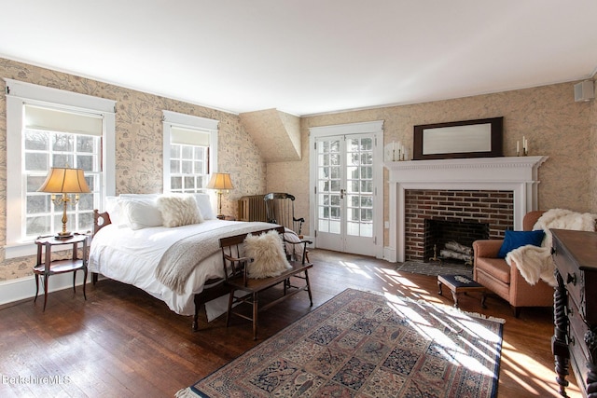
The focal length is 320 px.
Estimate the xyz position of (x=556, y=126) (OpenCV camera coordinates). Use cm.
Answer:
(322, -91, 397)

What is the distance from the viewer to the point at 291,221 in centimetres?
628

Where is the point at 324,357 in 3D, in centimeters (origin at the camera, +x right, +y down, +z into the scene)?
(19, 115, 231)

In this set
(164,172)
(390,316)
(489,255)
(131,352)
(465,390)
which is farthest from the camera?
(164,172)

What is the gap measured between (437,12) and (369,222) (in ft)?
11.8

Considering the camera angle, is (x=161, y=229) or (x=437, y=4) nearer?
(x=437, y=4)

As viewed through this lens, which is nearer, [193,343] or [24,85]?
[193,343]

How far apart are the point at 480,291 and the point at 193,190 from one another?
13.8 ft

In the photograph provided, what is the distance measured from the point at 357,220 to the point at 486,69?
2941mm

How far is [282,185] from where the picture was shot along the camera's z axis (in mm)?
6422

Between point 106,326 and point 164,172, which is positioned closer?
point 106,326

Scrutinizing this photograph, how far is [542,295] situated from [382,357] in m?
1.72

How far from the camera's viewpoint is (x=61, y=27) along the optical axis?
2.59 m

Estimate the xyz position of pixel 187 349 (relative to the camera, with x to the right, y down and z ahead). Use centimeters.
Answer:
(-85, 115, 244)

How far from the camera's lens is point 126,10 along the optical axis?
2.31 metres

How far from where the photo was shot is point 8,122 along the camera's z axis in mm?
3271

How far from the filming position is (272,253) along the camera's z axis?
117 inches

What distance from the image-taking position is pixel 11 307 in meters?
3.18

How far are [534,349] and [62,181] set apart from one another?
4.50m

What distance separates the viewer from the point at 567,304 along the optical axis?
182 centimetres

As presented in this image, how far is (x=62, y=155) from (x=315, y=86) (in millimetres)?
3172

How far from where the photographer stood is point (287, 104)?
516 centimetres

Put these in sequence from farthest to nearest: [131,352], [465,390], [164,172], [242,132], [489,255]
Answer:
[242,132] > [164,172] > [489,255] > [131,352] > [465,390]
